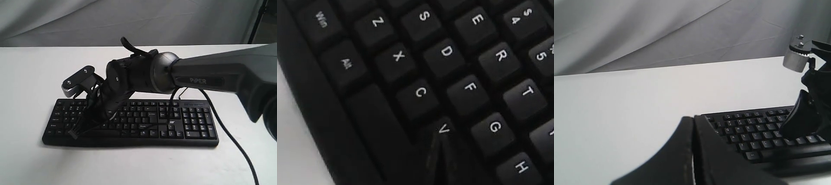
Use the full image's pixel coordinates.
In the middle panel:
The keyboard near (492, 58) is positioned to the gripper's right.
To point right at the keyboard near (492, 58), the image-frame shift for the gripper is up.
